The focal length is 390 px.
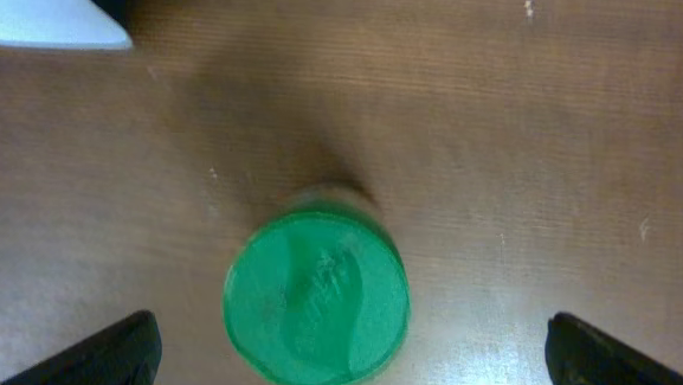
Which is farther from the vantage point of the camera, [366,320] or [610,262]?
[610,262]

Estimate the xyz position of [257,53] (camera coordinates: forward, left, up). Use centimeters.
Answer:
(20.2, 4.4, 7.3)

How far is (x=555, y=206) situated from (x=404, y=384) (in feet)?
0.436

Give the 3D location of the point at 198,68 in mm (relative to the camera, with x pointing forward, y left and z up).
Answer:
(204, 75, 66)

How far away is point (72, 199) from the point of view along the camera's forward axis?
0.215 m

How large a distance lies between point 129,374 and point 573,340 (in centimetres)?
9.7

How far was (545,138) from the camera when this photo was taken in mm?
202

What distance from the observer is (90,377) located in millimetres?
72

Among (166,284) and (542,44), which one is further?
(166,284)

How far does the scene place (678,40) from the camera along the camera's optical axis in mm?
194

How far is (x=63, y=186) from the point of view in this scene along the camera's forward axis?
0.214m

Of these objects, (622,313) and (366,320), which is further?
(622,313)

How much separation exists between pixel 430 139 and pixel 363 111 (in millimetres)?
38

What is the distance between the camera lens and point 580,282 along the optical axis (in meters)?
0.212

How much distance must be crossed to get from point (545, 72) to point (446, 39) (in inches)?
2.15

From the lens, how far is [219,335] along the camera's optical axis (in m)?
0.223

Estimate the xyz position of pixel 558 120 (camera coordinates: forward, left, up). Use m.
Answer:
(0.201, -0.115, 0.038)

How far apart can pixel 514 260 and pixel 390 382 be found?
10.0 centimetres

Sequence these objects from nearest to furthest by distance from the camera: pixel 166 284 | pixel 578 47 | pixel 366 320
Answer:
pixel 366 320 < pixel 578 47 < pixel 166 284

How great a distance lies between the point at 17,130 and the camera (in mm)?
211

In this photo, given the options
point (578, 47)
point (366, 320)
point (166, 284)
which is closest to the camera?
point (366, 320)

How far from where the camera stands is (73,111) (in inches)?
8.21

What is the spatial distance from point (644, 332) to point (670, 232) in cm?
5.9
